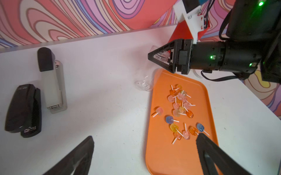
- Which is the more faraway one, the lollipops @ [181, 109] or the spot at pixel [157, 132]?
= lollipops @ [181, 109]
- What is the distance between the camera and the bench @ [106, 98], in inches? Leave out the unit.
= 11
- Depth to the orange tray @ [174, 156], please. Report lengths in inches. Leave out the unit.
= 10
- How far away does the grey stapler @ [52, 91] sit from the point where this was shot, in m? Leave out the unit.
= 0.22
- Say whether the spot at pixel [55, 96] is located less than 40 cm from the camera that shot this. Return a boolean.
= True
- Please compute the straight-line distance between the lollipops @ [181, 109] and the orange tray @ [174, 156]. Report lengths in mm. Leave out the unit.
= 128
